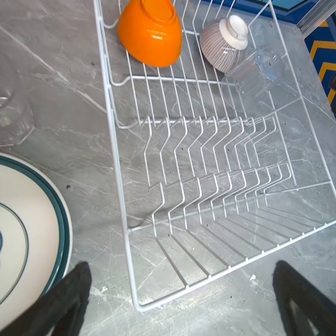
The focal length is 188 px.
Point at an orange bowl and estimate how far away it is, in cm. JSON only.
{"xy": [151, 31], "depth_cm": 29.5}
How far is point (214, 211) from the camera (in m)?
0.339
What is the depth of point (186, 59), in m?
0.403
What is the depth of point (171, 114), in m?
0.353
